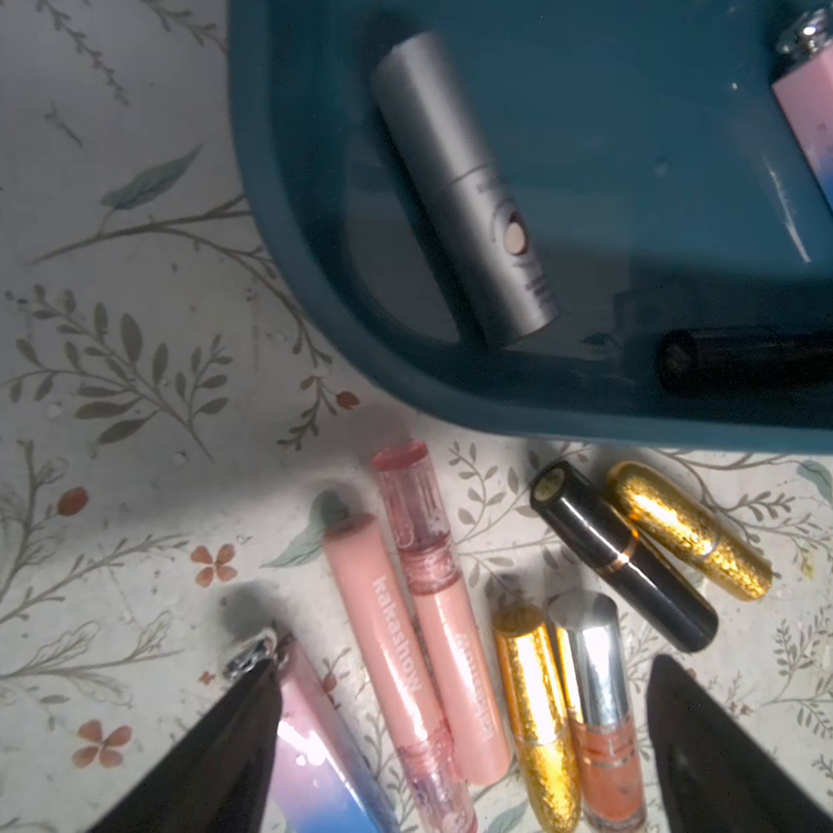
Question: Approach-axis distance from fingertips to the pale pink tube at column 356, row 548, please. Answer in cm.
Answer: Still 3.8 centimeters.

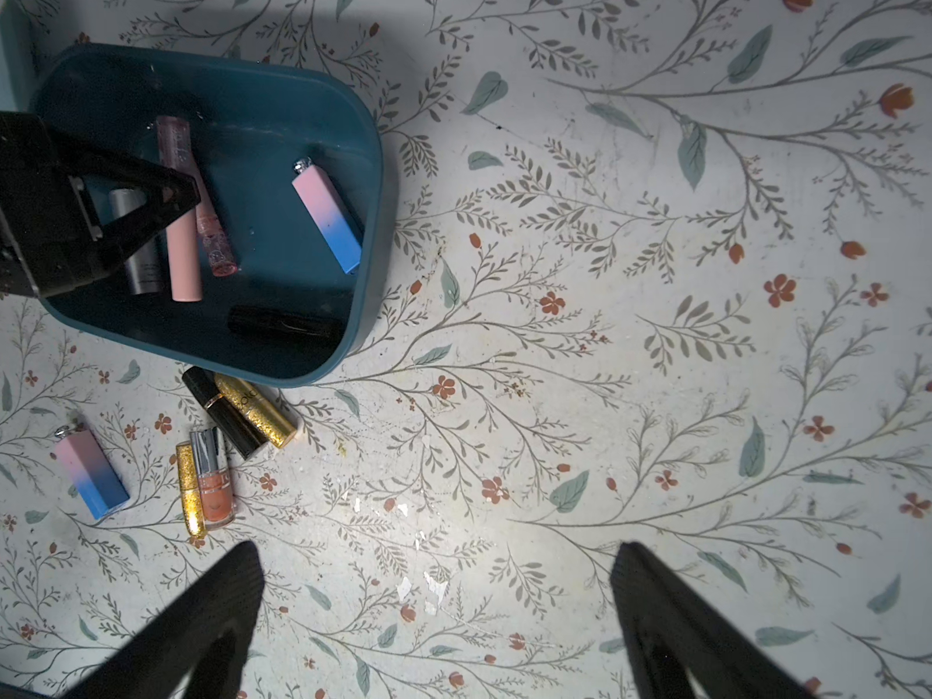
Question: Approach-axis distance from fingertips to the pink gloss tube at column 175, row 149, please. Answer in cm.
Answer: Still 24.1 centimeters.

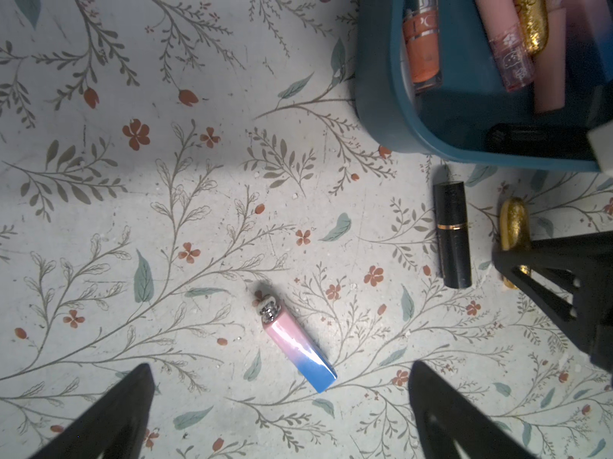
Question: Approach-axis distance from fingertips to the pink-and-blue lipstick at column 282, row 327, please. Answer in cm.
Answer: Still 7.0 centimeters.

